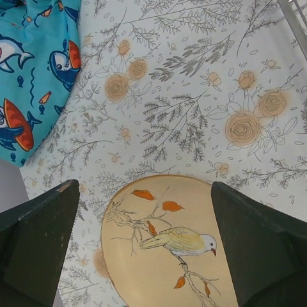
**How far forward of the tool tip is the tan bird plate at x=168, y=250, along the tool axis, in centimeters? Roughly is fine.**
3

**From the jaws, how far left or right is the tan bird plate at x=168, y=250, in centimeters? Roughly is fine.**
right: 3

